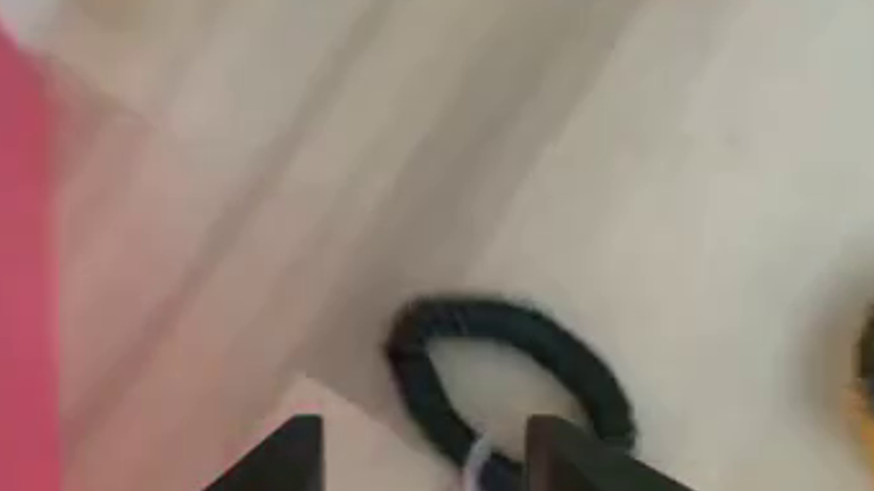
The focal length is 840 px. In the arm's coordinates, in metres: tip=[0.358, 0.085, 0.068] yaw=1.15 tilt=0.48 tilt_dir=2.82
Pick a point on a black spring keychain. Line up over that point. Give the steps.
Black spring keychain: at (502, 386)
Spot straight below the gripper: (419, 442)
Error right in the image ~ 0.020 m
Error up in the image ~ 0.012 m
Image right, in the arm's axes = (cos(yaw), sin(yaw)) = (cos(1.15), sin(1.15)) = (0.408, 0.913)
Image up, in the arm's axes = (-sin(yaw), cos(yaw)) = (-0.913, 0.408)
Move = error right * image right + error up * image up = 0.020 * (0.408, 0.913) + 0.012 * (-0.913, 0.408) = (-0.003, 0.023) m
New position = tip + move = (0.358, 0.085) + (-0.003, 0.023) = (0.355, 0.108) m
Distance to move = sqrt((-0.003)**2 + 0.023**2) = 0.023 m
Lined up to begin with (within 0.02 m)? 0.023 >= 0.02, so no
